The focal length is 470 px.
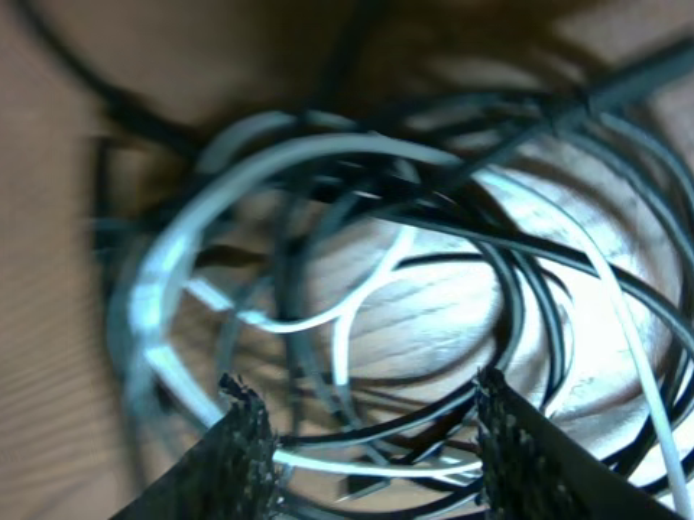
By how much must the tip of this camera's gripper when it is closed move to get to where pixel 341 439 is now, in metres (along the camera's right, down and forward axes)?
(-0.005, 0.033, 0.081)

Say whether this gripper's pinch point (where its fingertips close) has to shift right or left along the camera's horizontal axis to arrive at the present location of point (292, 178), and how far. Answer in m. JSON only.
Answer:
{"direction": "left", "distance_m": 0.018}

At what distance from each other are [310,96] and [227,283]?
6.8cm

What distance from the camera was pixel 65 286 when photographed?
6.67 inches

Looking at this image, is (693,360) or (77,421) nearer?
(693,360)

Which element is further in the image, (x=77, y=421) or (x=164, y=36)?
(x=77, y=421)

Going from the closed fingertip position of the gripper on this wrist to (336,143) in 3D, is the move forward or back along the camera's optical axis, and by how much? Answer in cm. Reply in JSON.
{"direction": "forward", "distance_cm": 2.1}

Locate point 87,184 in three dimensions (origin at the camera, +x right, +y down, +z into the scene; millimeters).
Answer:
(-80, -23, 146)

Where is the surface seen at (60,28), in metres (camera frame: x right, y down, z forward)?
(-0.075, -0.061, 0.123)

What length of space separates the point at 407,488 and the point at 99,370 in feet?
0.437

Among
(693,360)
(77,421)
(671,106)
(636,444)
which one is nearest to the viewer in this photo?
(671,106)

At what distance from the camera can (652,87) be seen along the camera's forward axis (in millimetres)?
103

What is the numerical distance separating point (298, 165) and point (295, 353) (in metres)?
0.071

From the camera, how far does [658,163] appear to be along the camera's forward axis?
4.46 inches

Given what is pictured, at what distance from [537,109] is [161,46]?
3.77 inches

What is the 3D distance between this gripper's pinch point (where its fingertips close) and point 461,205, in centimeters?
6.4

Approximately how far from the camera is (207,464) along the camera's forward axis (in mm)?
70

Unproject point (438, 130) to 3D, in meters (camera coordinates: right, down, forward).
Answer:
(0.024, -0.033, 0.119)

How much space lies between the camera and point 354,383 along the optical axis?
16.9 centimetres

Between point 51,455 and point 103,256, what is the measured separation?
13.2 cm

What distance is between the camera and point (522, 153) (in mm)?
118

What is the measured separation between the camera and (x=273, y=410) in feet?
0.602

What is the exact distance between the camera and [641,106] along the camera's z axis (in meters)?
0.108

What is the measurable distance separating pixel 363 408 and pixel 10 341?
14.2 centimetres

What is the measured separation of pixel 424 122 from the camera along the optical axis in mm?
118

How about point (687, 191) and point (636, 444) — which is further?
point (636, 444)

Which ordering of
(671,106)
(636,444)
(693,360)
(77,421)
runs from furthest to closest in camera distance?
(77,421) → (636,444) → (693,360) → (671,106)
